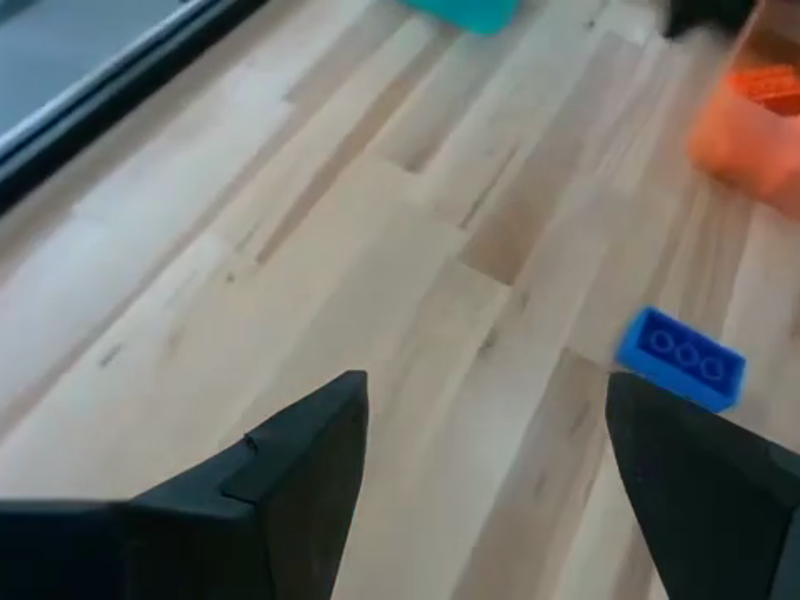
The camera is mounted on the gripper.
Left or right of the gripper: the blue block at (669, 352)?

For the blue block at (669, 352), it's right.

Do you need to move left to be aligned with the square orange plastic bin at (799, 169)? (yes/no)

no

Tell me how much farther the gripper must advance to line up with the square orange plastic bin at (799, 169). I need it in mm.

About 284 millimetres.

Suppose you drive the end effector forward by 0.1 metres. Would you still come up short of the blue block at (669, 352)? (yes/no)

yes

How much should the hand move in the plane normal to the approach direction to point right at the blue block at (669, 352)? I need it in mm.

The gripper should go 116 millimetres to the right and 77 millimetres down.

